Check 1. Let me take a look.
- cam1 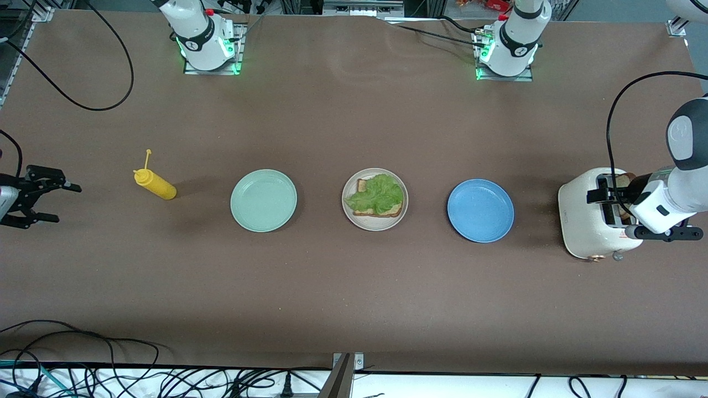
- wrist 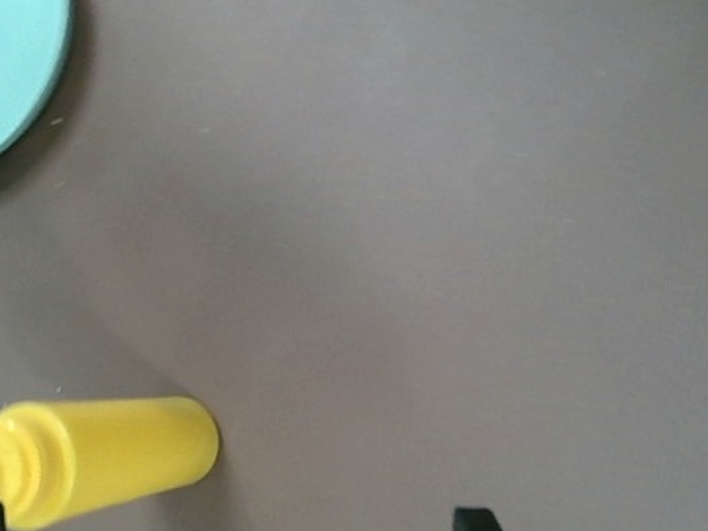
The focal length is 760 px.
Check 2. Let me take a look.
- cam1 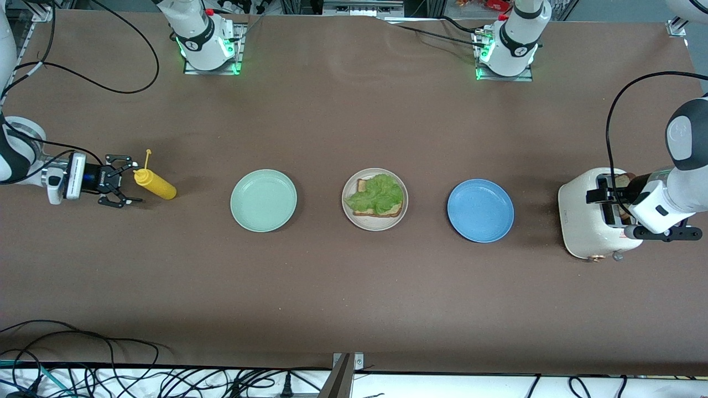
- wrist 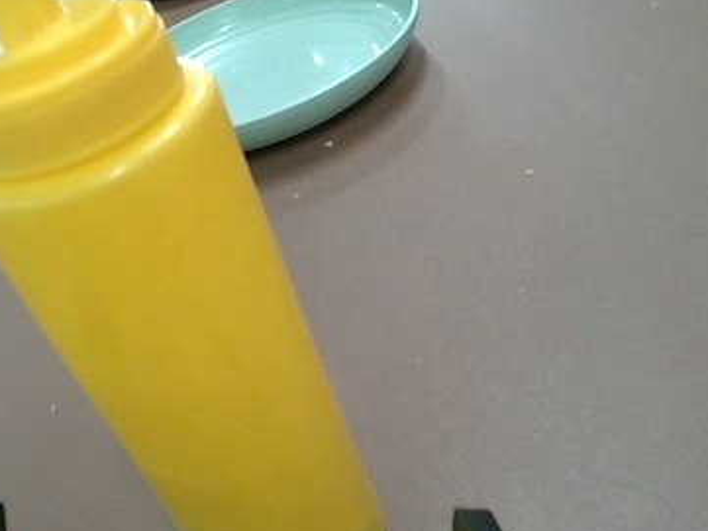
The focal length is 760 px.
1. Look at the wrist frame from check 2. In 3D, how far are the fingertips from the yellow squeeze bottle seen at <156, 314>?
2.4 in
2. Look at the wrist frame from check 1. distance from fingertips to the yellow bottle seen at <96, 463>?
6.2 in
